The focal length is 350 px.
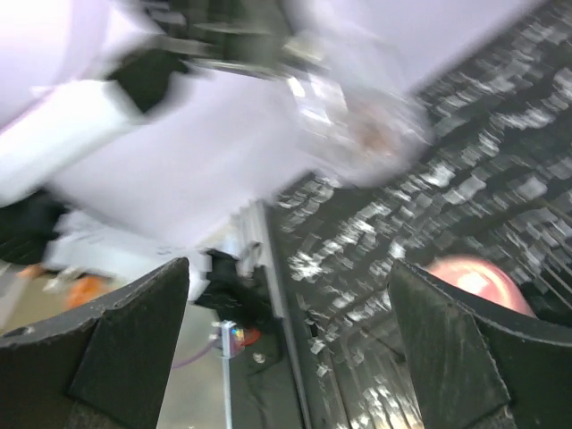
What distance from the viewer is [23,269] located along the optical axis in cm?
40.0

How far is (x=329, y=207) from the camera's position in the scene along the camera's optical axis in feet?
2.207

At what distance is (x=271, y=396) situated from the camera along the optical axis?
50.6 centimetres

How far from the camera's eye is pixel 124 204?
0.790m

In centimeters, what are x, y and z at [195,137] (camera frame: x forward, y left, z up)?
(71.6, 19.3, 16.6)

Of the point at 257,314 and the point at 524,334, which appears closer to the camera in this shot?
the point at 524,334

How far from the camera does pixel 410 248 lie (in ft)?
1.666

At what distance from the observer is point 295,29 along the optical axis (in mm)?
200

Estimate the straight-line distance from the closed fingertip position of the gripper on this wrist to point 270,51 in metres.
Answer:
0.126

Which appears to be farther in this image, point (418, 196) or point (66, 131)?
point (418, 196)

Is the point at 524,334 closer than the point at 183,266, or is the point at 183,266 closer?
the point at 524,334

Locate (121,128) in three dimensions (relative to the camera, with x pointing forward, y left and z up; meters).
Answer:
(0.340, 0.164, 0.088)

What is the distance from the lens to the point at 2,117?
0.625m

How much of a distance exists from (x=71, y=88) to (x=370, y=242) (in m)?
0.439

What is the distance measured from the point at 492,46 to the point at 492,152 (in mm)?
269

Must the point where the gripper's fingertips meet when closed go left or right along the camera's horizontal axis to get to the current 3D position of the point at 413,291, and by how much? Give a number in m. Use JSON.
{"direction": "right", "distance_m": 0.043}

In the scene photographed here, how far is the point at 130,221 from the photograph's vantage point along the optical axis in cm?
82.0

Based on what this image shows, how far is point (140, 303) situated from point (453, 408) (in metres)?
0.090

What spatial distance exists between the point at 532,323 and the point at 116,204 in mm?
839

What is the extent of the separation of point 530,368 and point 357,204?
0.577m

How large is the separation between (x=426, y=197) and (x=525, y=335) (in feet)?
1.660

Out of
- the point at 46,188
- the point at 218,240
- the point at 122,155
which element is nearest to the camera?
the point at 46,188

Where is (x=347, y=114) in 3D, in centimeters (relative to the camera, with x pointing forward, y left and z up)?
(17.2, -2.8, 5.1)

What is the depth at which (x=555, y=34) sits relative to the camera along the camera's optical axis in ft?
1.870

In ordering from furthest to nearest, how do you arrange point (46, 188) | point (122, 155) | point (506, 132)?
point (122, 155) → point (506, 132) → point (46, 188)

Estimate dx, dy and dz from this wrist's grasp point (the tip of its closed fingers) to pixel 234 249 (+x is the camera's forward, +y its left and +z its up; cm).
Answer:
(63.3, 12.1, -5.1)

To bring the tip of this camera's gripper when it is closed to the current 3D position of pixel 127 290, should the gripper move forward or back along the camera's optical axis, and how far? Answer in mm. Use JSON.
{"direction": "back", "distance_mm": 44}
